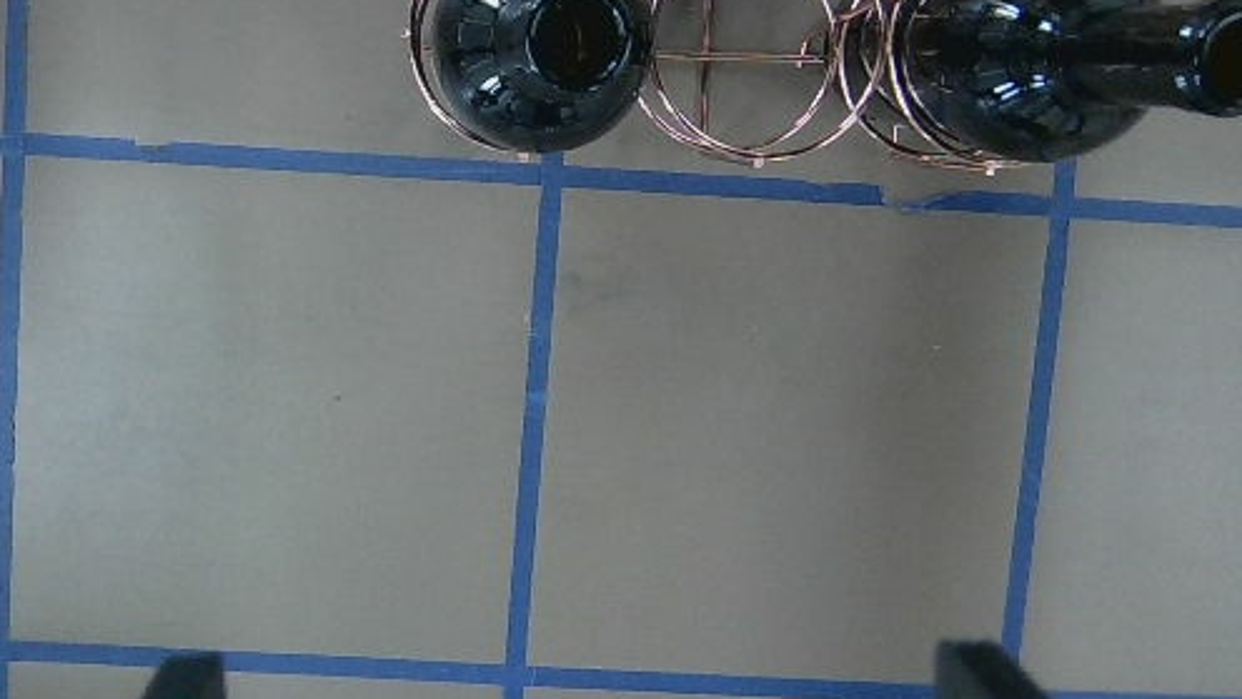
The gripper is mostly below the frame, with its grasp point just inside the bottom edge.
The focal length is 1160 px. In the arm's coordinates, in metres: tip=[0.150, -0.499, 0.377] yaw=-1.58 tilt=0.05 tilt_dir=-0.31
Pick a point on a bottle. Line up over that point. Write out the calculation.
Bottle: pixel (544, 26)
Going straight down, the gripper lands at: (503, 338)
Offset right in the picture ~ 0.005 m
Offset up in the picture ~ 0.106 m
Picture right, in the arm's axes = (cos(yaw), sin(yaw)) = (cos(-1.58), sin(-1.58)) = (-0.009, -1.000)
Picture up, in the arm's axes = (-sin(yaw), cos(yaw)) = (1.000, -0.009)
Move = offset right * picture right + offset up * picture up = 0.005 * (-0.009, -1.000) + 0.106 * (1.000, -0.009) = (0.106, -0.006) m
Target = tip + move = (0.150, -0.499) + (0.106, -0.006) = (0.256, -0.505) m
Length of the move = sqrt(0.106**2 + (-0.006)**2) = 0.106 m
Lined up to begin with (within 0.02 m)? 0.106 >= 0.02, so no
